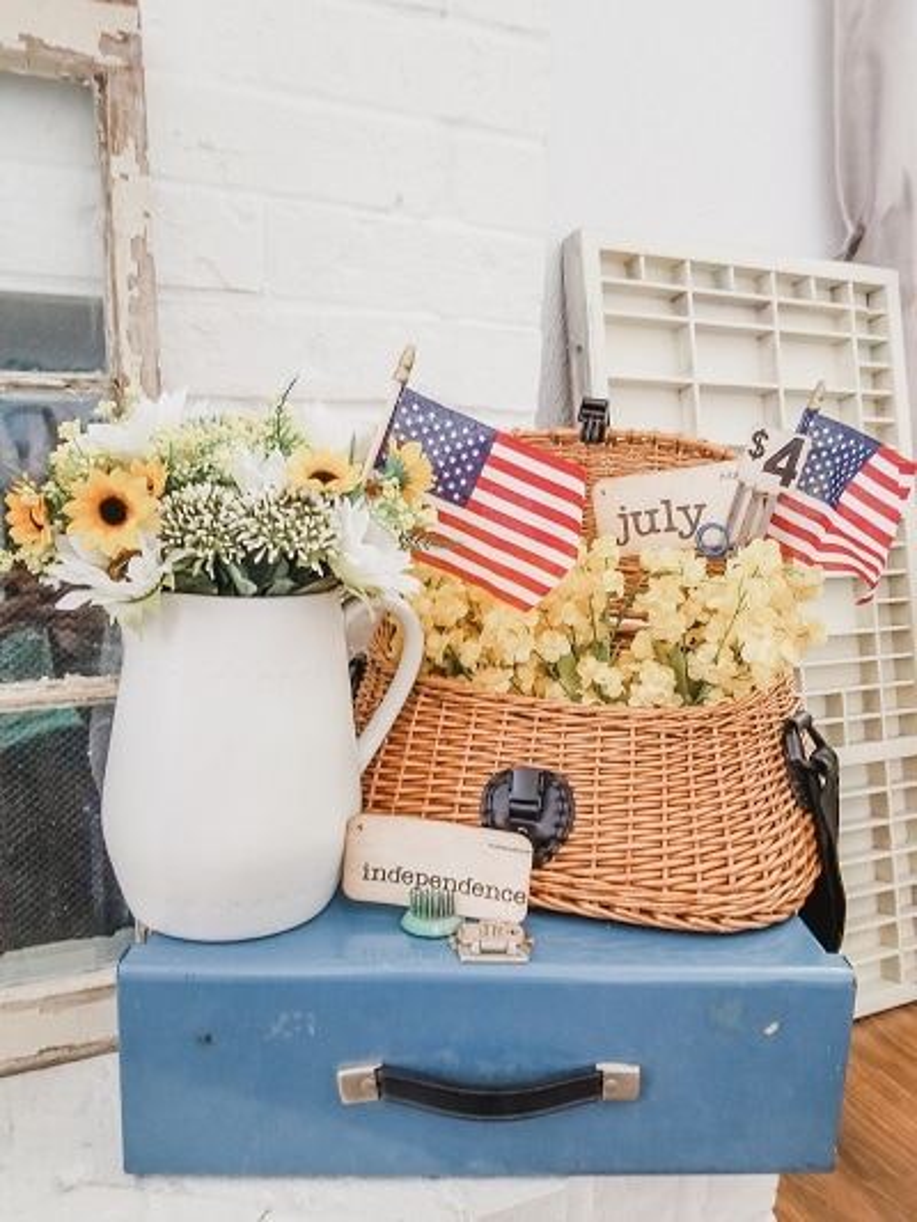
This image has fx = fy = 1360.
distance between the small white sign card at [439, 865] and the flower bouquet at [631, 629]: 0.238 m.
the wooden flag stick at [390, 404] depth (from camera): 0.888 m.
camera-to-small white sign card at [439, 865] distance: 0.890 m.
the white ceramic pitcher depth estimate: 0.826 m.
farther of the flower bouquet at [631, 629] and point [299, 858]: The flower bouquet at [631, 629].
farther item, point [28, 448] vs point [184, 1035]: Point [28, 448].
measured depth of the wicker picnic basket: 0.898 m.
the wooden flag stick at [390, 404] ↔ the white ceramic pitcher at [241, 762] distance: 0.250 m.
